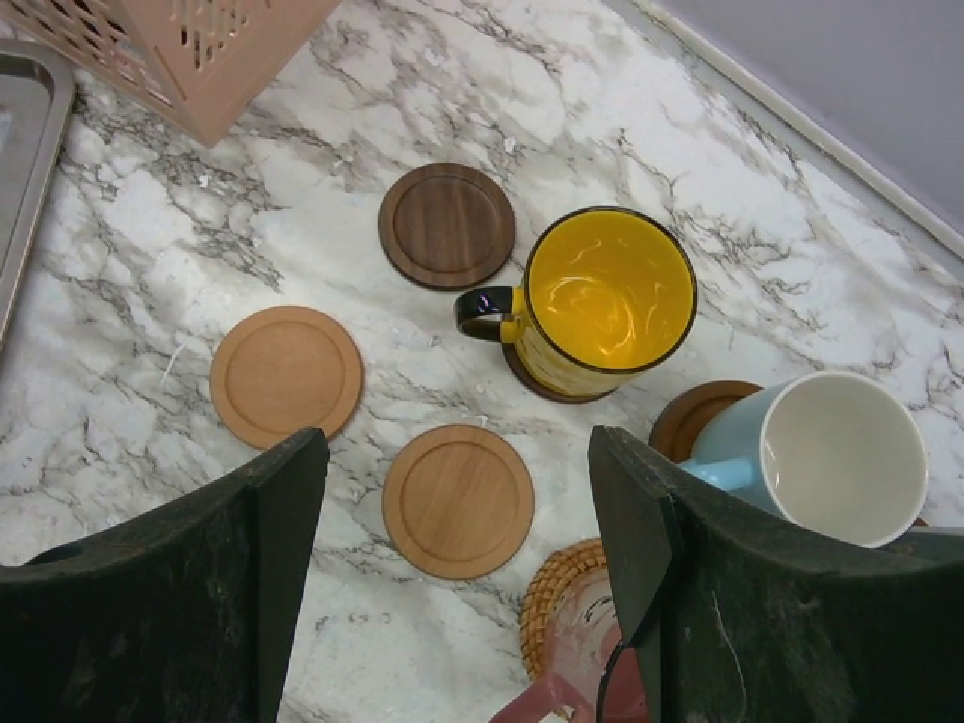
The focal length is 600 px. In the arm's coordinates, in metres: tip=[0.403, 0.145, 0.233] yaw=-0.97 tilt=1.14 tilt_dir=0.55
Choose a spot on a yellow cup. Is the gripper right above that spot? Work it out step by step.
Yellow cup: at (600, 309)
Spot straight below the gripper: (432, 486)
Offset right in the image ≈ 0.104 m
Offset up in the image ≈ 0.108 m
Image right, in the arm's axes = (cos(yaw), sin(yaw)) = (cos(-0.97), sin(-0.97)) = (0.565, -0.825)
Image up, in the arm's axes = (-sin(yaw), cos(yaw)) = (0.825, 0.565)
Move = offset right × image right + offset up × image up = 0.104 × (0.565, -0.825) + 0.108 × (0.825, 0.565) = (0.148, -0.025) m
Goal = tip + move = (0.403, 0.145) + (0.148, -0.025) = (0.551, 0.120) m
Length of the move = √(0.148² + (-0.025)²) = 0.150 m
Lined up (within 0.02 m)? 0.150 ≥ 0.02, so no
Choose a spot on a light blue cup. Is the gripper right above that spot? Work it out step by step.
Light blue cup: at (821, 451)
Spot straight below the gripper: (432, 486)
Offset right in the image ≈ 0.212 m
Offset up in the image ≈ 0.014 m
Image right, in the arm's axes = (cos(yaw), sin(yaw)) = (cos(-0.97), sin(-0.97)) = (0.565, -0.825)
Image up, in the arm's axes = (-sin(yaw), cos(yaw)) = (0.825, 0.565)
Move = offset right × image right + offset up × image up = 0.212 × (0.565, -0.825) + 0.014 × (0.825, 0.565) = (0.131, -0.167) m
Goal = tip + move = (0.403, 0.145) + (0.131, -0.167) = (0.534, -0.022) m
Length of the move = √(0.131² + (-0.167)²) = 0.212 m
Lined up (within 0.02 m)? 0.212 ≥ 0.02, so no
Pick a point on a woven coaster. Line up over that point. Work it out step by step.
Woven coaster: at (570, 564)
Spot straight below the gripper: (432, 486)
Offset right in the image ≈ 0.081 m
Offset up in the image ≈ -0.046 m
Image right, in the arm's axes = (cos(yaw), sin(yaw)) = (cos(-0.97), sin(-0.97)) = (0.565, -0.825)
Image up, in the arm's axes = (-sin(yaw), cos(yaw)) = (0.825, 0.565)
Move = offset right × image right + offset up × image up = 0.081 × (0.565, -0.825) + (-0.046) × (0.825, 0.565) = (0.008, -0.093) m
Goal = tip + move = (0.403, 0.145) + (0.008, -0.093) = (0.411, 0.052) m
Length of the move = √(0.008² + (-0.093)²) = 0.093 m
Lined up already (within 0.02 m)? 0.093 ≥ 0.02, so no
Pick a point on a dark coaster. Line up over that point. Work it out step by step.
Dark coaster: at (446, 219)
Spot straight below the gripper: (432, 486)
Offset right in the image ≈ 0.007 m
Offset up in the image ≈ 0.171 m
Image right, in the arm's axes = (cos(yaw), sin(yaw)) = (cos(-0.97), sin(-0.97)) = (0.565, -0.825)
Image up, in the arm's axes = (-sin(yaw), cos(yaw)) = (0.825, 0.565)
Move = offset right × image right + offset up × image up = 0.007 × (0.565, -0.825) + 0.171 × (0.825, 0.565) = (0.145, 0.091) m
Goal = tip + move = (0.403, 0.145) + (0.145, 0.091) = (0.548, 0.236) m
Length of the move = √(0.145² + 0.091²) = 0.171 m
Lined up already (within 0.02 m)? 0.171 ≥ 0.02, so no
